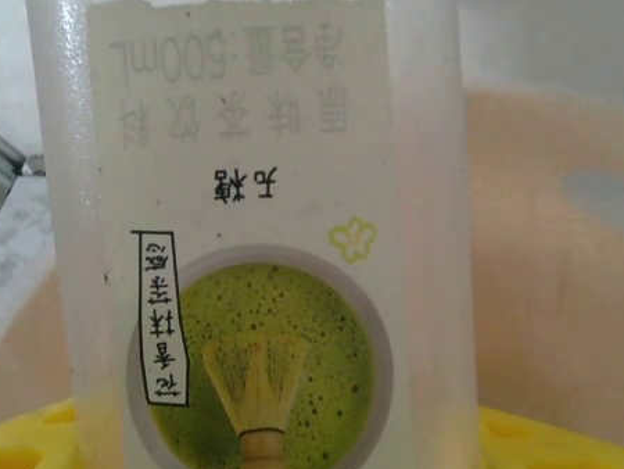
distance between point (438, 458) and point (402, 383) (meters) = 0.011
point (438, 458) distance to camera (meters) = 0.065
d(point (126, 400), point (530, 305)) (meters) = 0.230
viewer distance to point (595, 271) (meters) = 0.202
